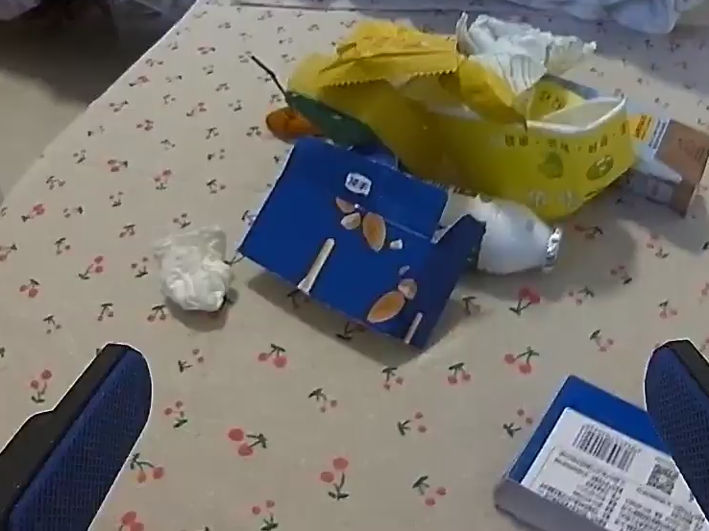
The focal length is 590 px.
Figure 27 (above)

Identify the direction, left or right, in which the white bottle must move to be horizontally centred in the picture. Left
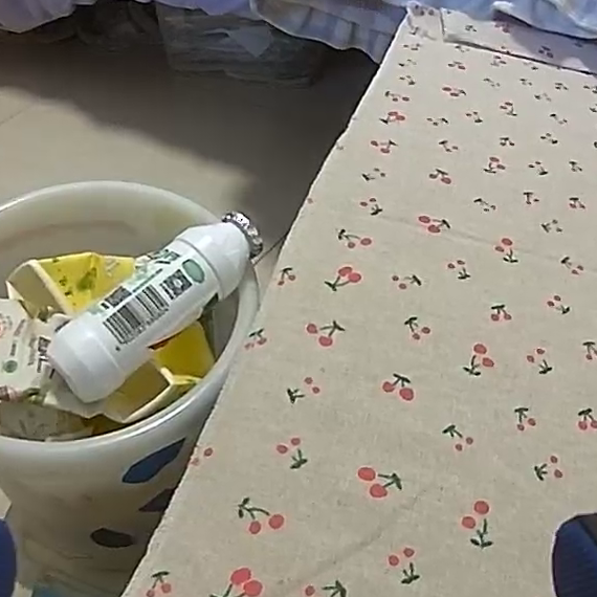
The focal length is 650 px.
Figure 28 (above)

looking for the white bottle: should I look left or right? Left
